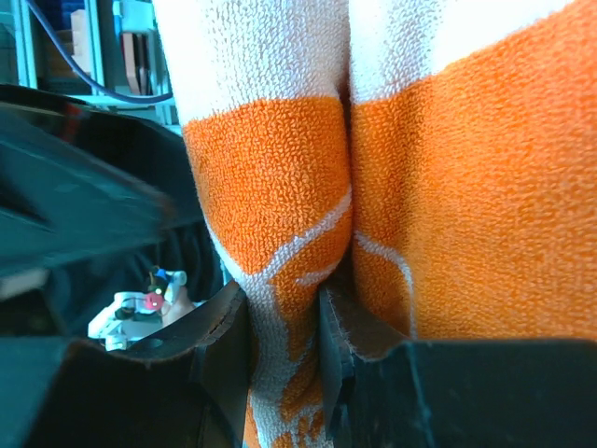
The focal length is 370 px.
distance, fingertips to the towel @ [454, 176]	7.9 cm
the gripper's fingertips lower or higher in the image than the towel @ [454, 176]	lower
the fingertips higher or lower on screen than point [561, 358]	higher
